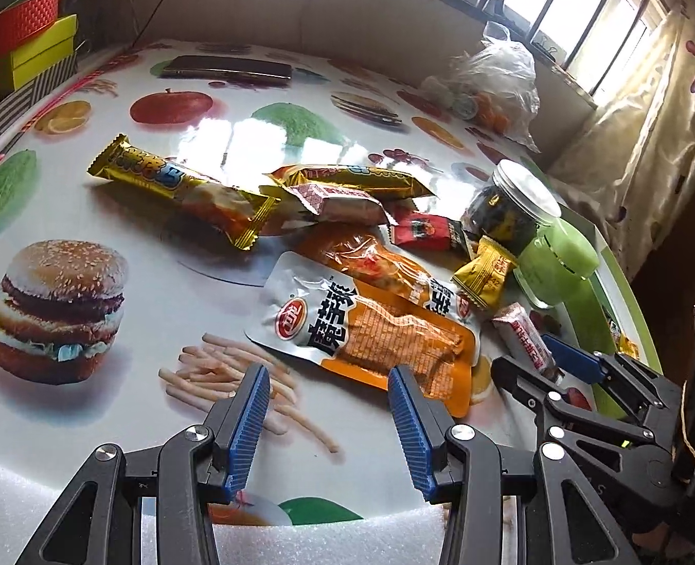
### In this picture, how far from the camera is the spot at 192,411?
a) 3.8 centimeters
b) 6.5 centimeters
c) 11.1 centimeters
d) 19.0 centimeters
c

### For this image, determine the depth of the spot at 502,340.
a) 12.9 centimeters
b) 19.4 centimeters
b

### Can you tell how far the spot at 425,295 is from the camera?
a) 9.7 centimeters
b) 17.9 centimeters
b

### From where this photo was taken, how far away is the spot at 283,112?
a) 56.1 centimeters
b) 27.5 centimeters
b

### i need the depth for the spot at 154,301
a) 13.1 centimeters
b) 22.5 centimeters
a

